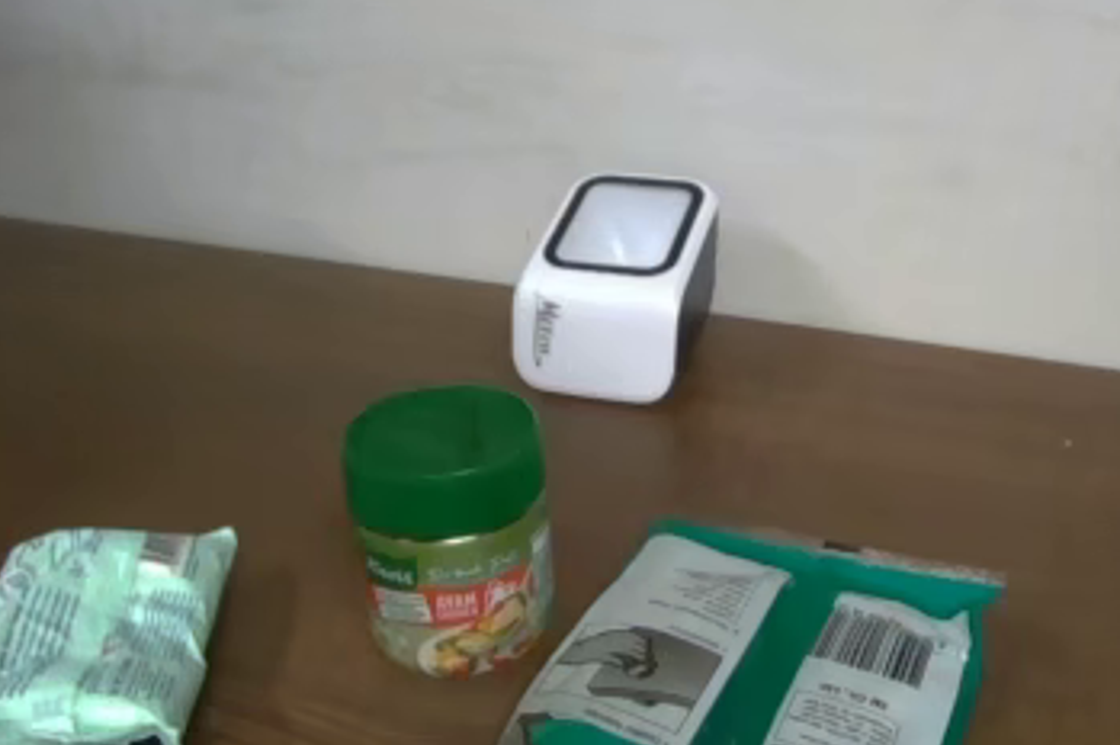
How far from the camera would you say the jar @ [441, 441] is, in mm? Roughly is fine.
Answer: 340 mm
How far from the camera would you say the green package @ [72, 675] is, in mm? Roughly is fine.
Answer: 316 mm
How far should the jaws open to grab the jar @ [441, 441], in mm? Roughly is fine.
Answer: 61 mm
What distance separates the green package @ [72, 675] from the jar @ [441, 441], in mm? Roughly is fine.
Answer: 132 mm
